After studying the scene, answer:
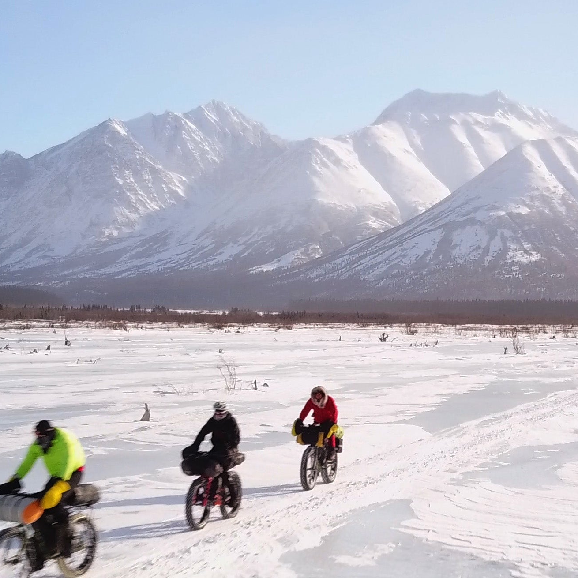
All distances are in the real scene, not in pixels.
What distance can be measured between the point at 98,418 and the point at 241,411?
11.5 ft

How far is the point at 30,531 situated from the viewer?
20.3 ft

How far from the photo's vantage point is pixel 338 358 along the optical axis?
34.1m

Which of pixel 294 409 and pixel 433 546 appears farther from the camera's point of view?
pixel 294 409

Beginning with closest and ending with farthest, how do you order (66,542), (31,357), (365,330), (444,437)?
1. (66,542)
2. (444,437)
3. (31,357)
4. (365,330)

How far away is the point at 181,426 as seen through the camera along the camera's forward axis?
14.9m

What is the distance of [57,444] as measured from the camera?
20.7ft

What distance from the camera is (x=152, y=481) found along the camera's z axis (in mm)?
10445

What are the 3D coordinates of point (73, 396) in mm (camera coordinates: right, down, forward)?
(-6086, 3051, 19506)

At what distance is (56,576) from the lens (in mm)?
6603

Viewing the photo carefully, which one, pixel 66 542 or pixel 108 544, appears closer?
pixel 66 542

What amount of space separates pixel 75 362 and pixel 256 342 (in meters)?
17.0

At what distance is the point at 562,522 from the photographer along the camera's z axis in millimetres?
8356

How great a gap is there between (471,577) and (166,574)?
301 centimetres

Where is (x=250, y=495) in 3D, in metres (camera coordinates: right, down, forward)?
(-0.56, 2.98, 9.80)

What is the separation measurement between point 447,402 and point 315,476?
394 inches

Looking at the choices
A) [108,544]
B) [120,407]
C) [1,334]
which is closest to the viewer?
[108,544]

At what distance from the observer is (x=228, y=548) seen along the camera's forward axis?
7.39 meters

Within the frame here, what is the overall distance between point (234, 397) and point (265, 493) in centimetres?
980

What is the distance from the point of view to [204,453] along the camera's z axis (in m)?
8.38

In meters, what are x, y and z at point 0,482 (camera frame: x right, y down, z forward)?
(-4.32, 2.90, 10.30)

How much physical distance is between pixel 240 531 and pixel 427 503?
2731mm

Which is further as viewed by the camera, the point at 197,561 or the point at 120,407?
the point at 120,407
